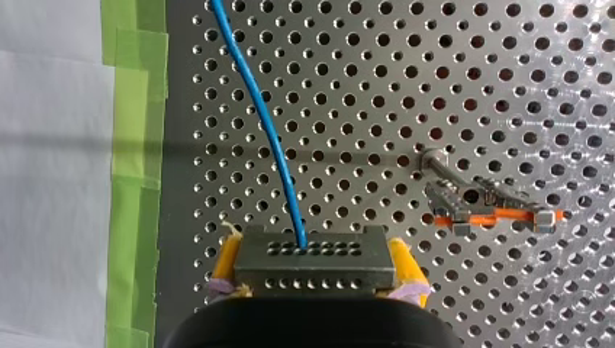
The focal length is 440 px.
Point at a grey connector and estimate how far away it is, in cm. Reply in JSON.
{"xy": [312, 255], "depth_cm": 11.7}
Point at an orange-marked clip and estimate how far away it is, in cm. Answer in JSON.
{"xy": [512, 213], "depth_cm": 14.5}
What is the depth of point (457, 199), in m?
0.158
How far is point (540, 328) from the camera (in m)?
0.311
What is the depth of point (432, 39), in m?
0.289
